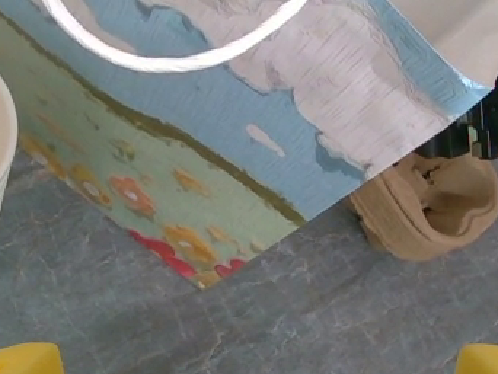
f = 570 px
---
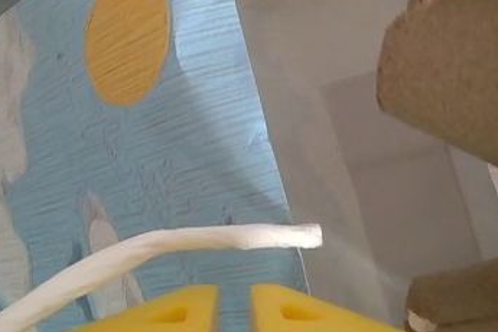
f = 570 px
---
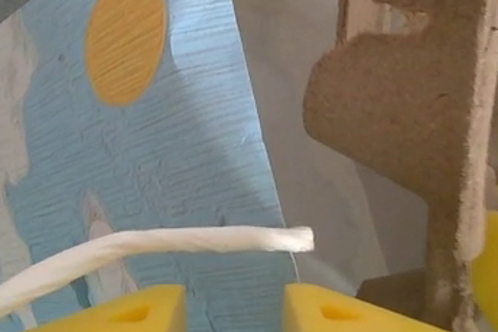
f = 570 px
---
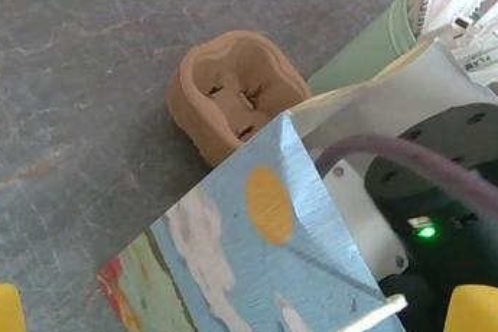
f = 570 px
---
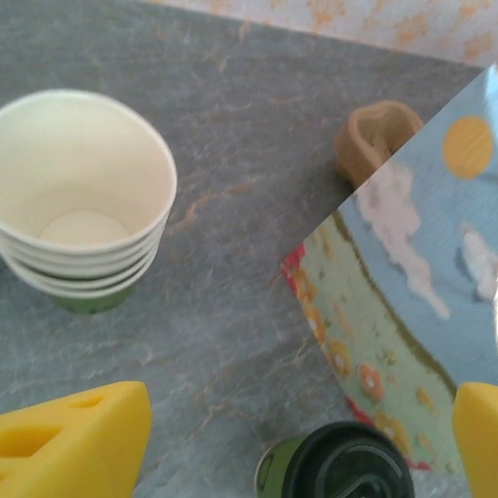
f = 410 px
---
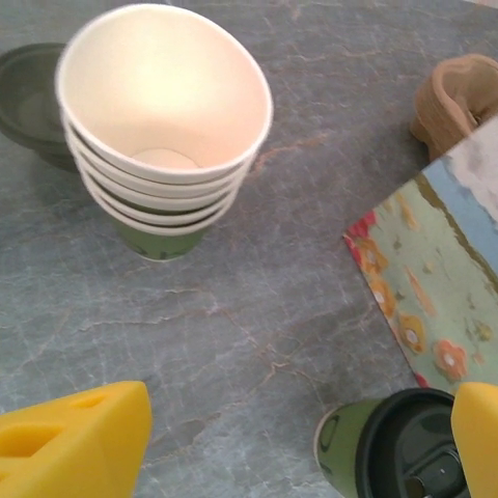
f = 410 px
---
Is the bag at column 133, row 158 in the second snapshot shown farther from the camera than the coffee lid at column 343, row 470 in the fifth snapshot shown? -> no
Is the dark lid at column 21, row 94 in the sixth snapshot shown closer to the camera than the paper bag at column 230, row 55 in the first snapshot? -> no
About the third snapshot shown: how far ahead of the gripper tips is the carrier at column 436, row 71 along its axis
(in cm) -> 3.5 cm
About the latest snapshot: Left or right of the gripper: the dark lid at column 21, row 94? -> left
